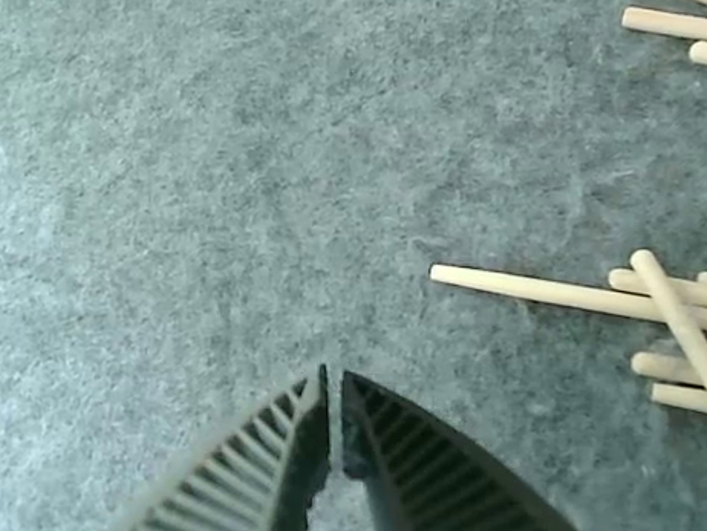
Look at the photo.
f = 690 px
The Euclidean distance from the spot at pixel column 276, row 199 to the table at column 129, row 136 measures 6.4 cm.
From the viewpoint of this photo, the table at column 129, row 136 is 24.3 cm away.
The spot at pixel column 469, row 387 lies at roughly 18.0 cm from the camera.
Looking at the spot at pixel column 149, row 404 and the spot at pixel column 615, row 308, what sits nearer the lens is the spot at pixel column 615, row 308.
